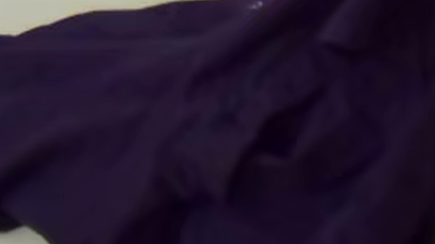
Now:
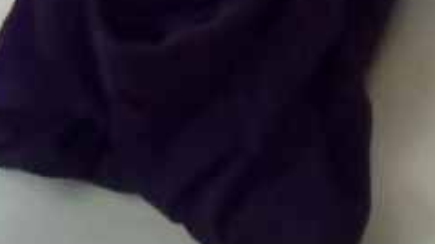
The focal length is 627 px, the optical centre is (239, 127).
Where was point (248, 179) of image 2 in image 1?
out of view
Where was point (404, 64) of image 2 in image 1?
out of view
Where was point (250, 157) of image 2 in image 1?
out of view
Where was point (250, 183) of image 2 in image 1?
out of view
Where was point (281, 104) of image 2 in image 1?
out of view
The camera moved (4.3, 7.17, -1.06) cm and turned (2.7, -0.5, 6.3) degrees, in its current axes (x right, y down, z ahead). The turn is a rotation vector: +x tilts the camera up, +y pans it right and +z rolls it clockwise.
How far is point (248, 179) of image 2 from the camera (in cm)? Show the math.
Same point in image 1: out of view, so can't triangulate
Estimated depth ≈ 23.4 cm
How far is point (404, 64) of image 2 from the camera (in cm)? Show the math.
Same point in image 1: out of view, so can't triangulate
Estimated depth ≈ 28.2 cm
